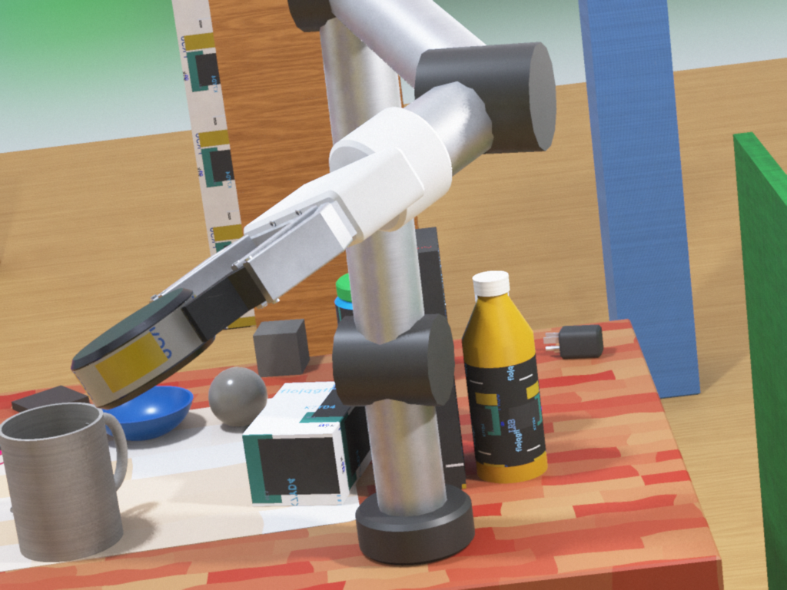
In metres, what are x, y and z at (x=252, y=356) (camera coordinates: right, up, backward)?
(-0.286, -0.124, -4.312)

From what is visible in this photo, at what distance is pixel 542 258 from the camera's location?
473.4cm

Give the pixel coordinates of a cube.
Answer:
[281, 348]

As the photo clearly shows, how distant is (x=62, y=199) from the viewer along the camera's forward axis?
5869mm

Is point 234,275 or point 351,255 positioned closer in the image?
point 234,275

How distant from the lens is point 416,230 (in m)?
1.820

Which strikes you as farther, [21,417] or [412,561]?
[21,417]

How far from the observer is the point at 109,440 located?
2.038m

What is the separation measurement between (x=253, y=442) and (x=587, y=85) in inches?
82.49

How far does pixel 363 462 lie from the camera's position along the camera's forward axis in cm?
187.5

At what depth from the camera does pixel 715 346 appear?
4.020 metres

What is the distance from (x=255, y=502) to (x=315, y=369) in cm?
36.1

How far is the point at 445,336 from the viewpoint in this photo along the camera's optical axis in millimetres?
1670

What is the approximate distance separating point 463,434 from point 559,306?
8.073ft

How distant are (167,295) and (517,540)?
52.4cm

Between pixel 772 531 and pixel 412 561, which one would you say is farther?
pixel 772 531

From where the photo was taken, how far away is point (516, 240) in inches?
192.88

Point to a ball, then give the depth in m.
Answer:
(237, 396), 1.998 m

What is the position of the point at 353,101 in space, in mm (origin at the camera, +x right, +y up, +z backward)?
(-30, 145, -1592)
